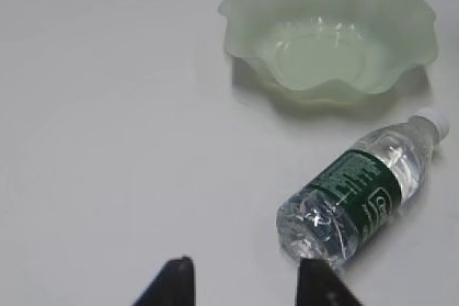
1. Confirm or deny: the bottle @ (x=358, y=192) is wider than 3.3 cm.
Yes
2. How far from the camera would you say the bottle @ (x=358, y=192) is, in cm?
37
